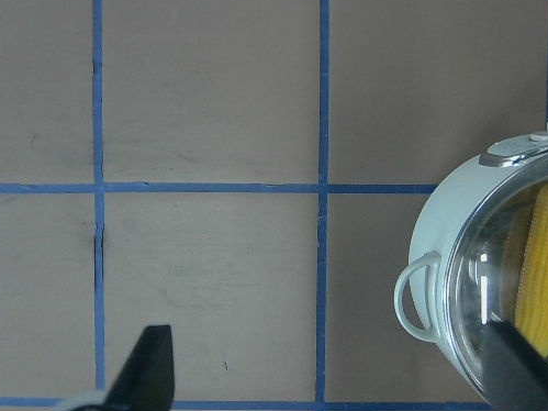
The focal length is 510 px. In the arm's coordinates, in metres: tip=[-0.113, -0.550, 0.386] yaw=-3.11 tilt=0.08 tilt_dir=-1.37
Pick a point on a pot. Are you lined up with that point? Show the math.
Pot: pixel (434, 228)
Spot straight below the gripper: (301, 195)
Error right in the picture: about 0.118 m
Error up in the picture: about -0.021 m
Picture right, in the arm's axes = (cos(yaw), sin(yaw)) = (cos(-3.11), sin(-3.11)) = (-1.000, -0.032)
Picture up, in the arm's axes = (-sin(yaw), cos(yaw)) = (0.032, -1.000)
Move = error right * picture right + error up * picture up = 0.118 * (-1.000, -0.032) + (-0.021) * (0.032, -1.000) = (-0.119, 0.017) m
Goal = tip + move = (-0.113, -0.550) + (-0.119, 0.017) = (-0.232, -0.533) m
Distance to move = sqrt((-0.119)^2 + 0.017^2) = 0.120 m
Lined up (within 0.02 m)? 0.120 >= 0.02, so no
